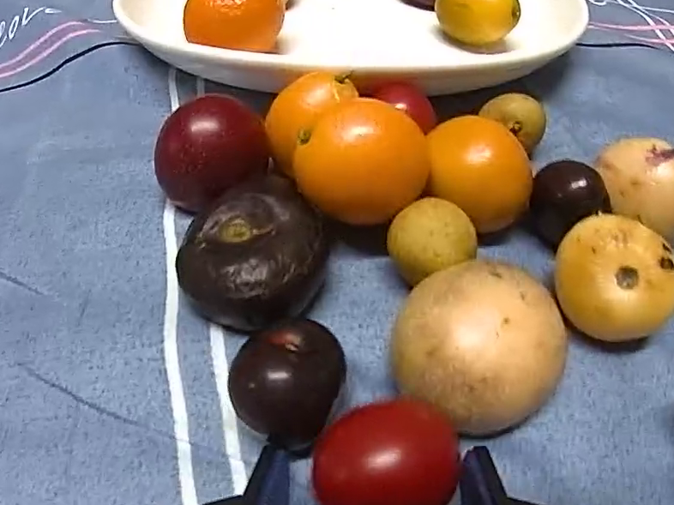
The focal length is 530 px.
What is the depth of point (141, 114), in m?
0.206
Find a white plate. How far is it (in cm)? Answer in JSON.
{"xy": [347, 18], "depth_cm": 24.9}
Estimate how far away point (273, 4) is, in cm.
19.5
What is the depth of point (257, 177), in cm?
15.1
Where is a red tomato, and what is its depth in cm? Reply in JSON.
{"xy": [385, 467], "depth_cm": 10.0}
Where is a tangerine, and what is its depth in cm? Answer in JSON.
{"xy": [362, 165], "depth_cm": 13.9}
